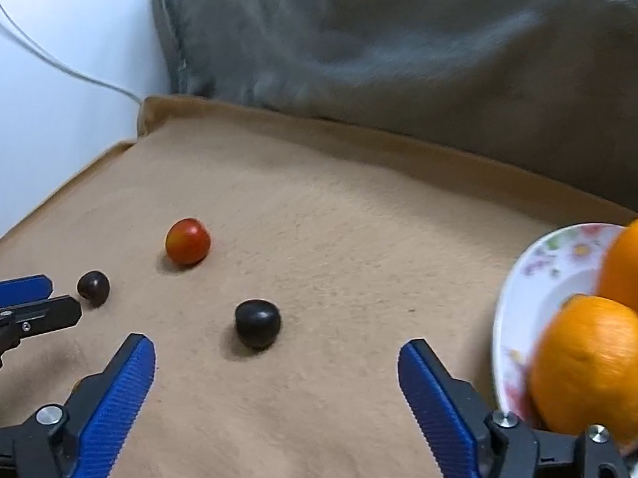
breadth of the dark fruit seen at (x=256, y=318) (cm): 2.5
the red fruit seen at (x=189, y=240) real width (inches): 1.3
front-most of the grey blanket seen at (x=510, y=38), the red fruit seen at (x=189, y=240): grey blanket
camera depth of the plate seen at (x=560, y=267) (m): 0.161
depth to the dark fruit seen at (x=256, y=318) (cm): 19.2
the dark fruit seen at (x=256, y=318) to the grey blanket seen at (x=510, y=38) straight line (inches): 9.0
